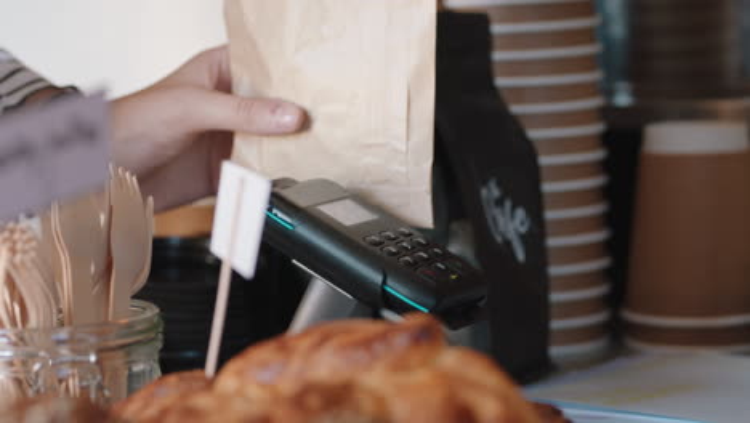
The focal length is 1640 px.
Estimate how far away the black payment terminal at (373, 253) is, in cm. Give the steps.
Edges: (269, 199), (478, 313)
Real size ≈ 16.0 cm
Size in the image = √((478 - 269)² + (313 - 199)²) = 238 px
Depth = focal length × real size / size in the image = 1640 × 16.0 / 238 = 110.3 cm
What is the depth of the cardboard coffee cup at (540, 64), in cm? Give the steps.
Edges: (493, 68), (599, 62)
Real size ≈ 11.5 cm
Size in the image = √((599 - 493)² + (68 - 62)²) = 106 px
Depth = focal length × real size / size in the image = 1640 × 11.5 / 106 = 177.9 cm
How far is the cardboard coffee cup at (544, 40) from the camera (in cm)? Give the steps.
Edges: (493, 43), (595, 36)
Real size ≈ 11.0 cm
Size in the image = √((595 - 493)² + (43 - 36)²) = 102 px
Depth = focal length × real size / size in the image = 1640 × 11.0 / 102 = 176.9 cm
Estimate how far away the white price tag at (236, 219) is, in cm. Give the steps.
Edges: (247, 168), (231, 268)
Real size ≈ 5.4 cm
Size in the image = √((247 - 231)² + (268 - 168)²) = 101 px
Depth = focal length × real size / size in the image = 1640 × 5.4 / 101 = 87.7 cm
